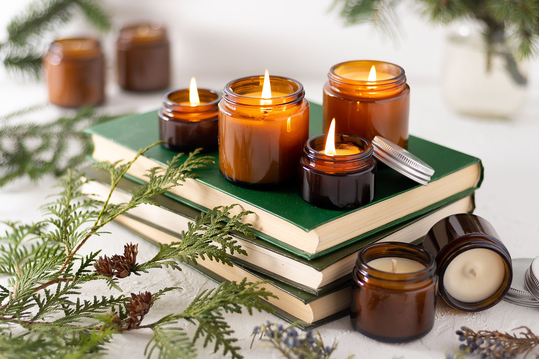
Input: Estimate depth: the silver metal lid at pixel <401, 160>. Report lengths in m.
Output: about 0.504 m
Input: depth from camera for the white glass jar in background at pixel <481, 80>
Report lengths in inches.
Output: about 31.2 in
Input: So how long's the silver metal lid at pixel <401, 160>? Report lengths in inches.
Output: about 1.6 in
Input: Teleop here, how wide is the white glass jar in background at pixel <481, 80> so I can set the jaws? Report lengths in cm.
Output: about 7.2 cm
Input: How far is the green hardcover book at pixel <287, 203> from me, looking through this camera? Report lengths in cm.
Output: about 50.0 cm
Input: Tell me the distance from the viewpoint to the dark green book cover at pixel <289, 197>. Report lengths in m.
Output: about 0.507 m
